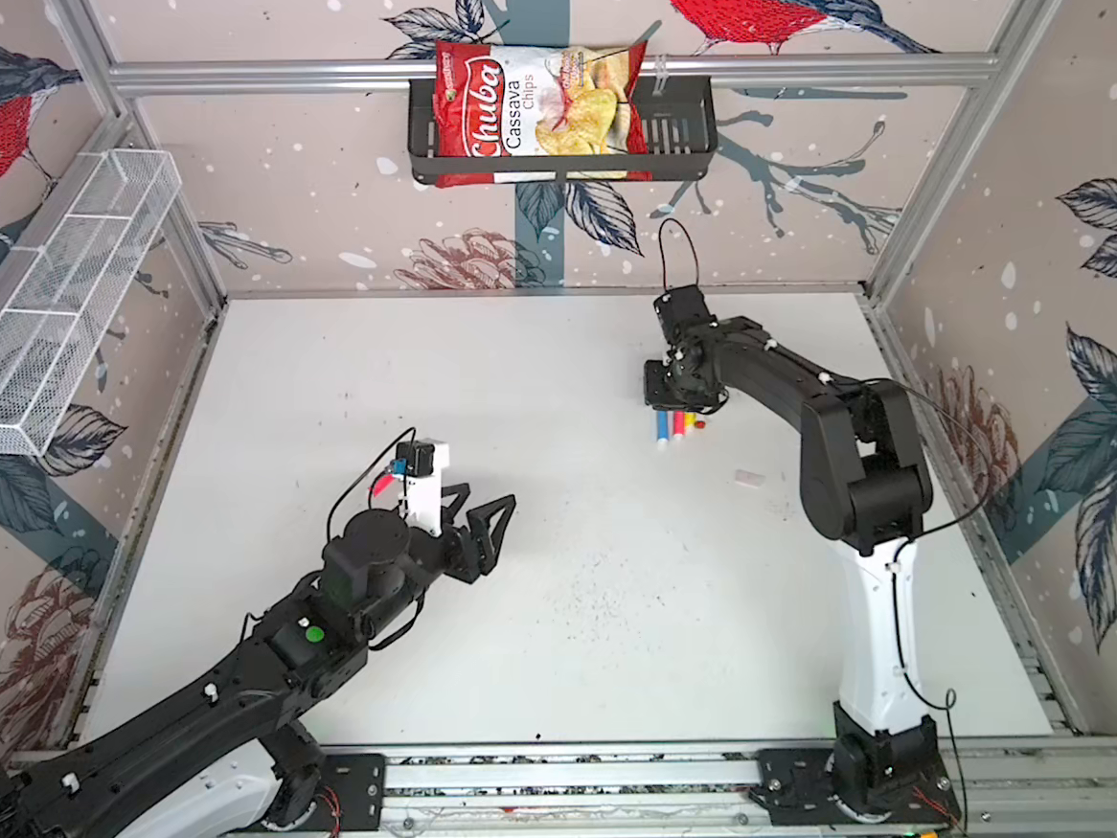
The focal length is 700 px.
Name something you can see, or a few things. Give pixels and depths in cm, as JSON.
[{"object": "white wire mesh shelf", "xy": [80, 259], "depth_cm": 84.7}]
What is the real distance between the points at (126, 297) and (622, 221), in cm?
75.5
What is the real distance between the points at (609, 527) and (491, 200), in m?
0.55
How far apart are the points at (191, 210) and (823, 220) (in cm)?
104.9
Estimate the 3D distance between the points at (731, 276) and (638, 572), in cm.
60.2
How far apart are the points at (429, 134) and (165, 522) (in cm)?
65.4
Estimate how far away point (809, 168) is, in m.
1.10
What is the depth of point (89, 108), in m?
0.96
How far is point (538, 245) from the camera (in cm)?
121.0
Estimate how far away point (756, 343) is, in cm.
74.5
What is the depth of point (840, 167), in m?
1.09
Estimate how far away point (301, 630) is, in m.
0.59
